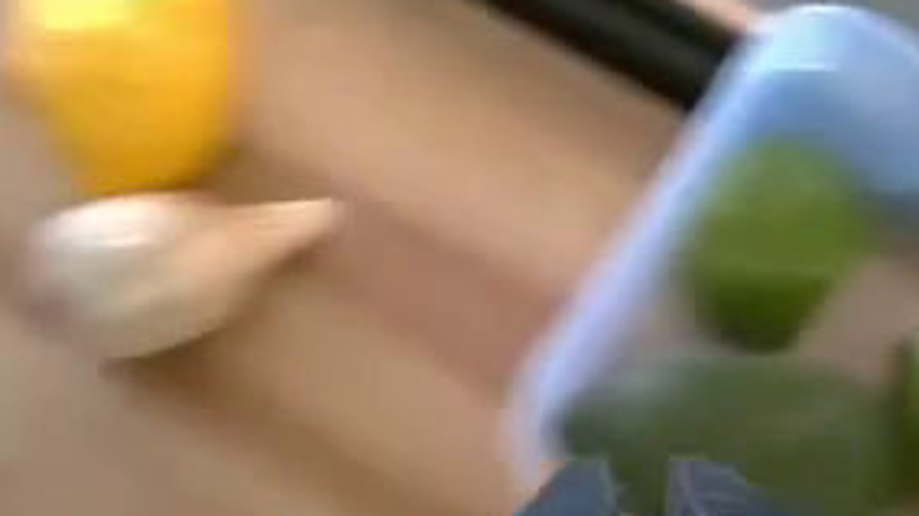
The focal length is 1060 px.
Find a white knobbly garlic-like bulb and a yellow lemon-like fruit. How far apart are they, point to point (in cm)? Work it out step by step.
White knobbly garlic-like bulb: at (167, 261), depth: about 22.8 cm
Yellow lemon-like fruit: at (134, 47), depth: about 23.5 cm
Difference across the image: about 4.9 cm
Depth difference = 23.5 - 22.8 = 0.7 cm
Straight-line distance = sqrt(difference across the image^2 + depth difference^2) = sqrt(4.9^2 + 0.7^2) = 4.9 cm
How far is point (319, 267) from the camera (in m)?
0.266
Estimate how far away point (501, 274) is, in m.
0.271
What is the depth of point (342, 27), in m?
0.291
